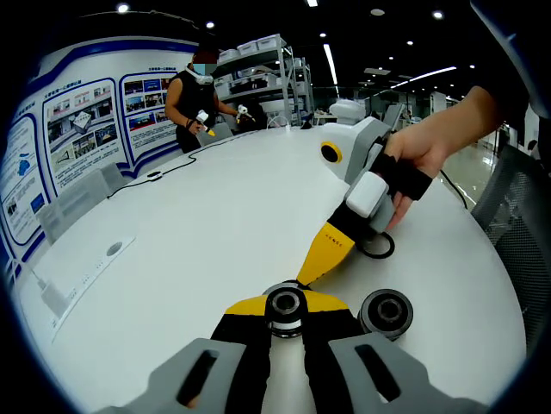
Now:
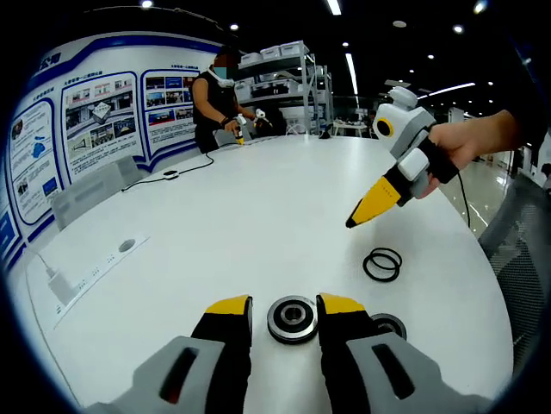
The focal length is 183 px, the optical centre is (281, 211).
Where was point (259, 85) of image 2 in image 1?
[237, 81]
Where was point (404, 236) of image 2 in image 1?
hidden
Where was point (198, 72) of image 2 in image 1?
[176, 73]
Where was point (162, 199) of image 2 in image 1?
[146, 201]
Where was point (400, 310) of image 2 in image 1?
[400, 289]
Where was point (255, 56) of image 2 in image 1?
[232, 52]
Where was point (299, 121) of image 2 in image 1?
[279, 113]
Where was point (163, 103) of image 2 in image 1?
[142, 107]
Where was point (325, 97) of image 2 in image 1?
[304, 88]
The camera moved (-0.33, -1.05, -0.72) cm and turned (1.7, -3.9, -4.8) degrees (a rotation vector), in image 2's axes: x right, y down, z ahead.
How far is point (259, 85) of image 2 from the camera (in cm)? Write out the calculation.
In image 1: (237, 81)
Lens distortion: too large to triangulate
Depth by eye ~ 199.7 cm
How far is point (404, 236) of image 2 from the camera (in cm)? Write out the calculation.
In image 1: hidden, so can't triangulate
Depth by eye ~ 22.1 cm
